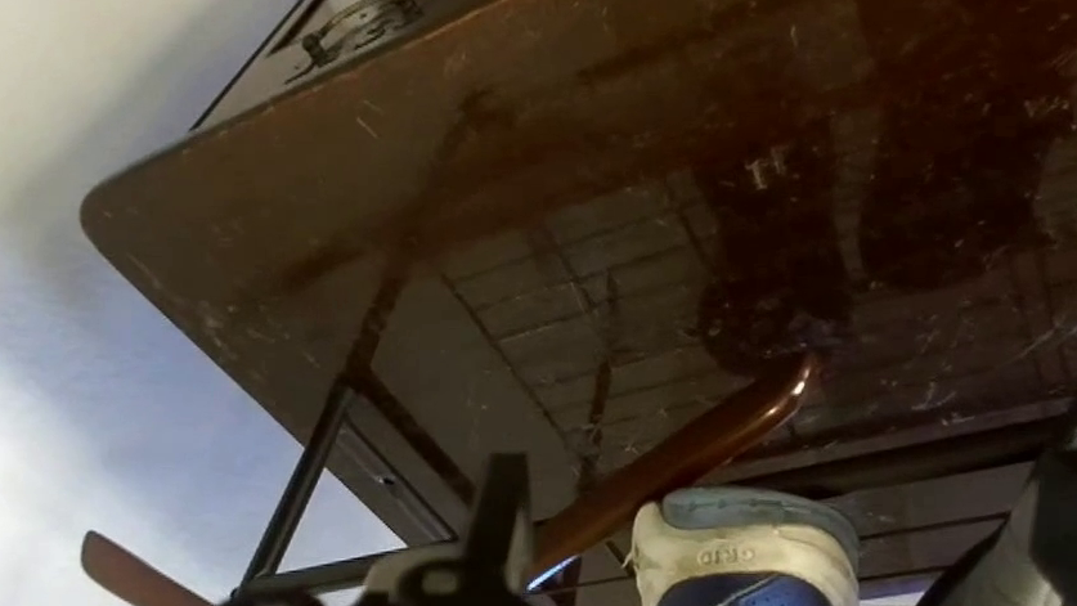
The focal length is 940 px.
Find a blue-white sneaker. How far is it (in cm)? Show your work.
Position in the image: (744, 551)
Edges: (642, 603), (856, 579)
Span in the image = √((856 − 642)² + (603 − 579)²) = 215 px
Physical span ≈ 8.3 cm
Distance from the camera = focal length × physical span ÷ span in the image = 940 × 8.3 ÷ 215 = 36.3 cm
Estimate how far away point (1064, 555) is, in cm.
15.0
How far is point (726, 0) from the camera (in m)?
0.387
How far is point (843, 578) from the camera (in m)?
0.363
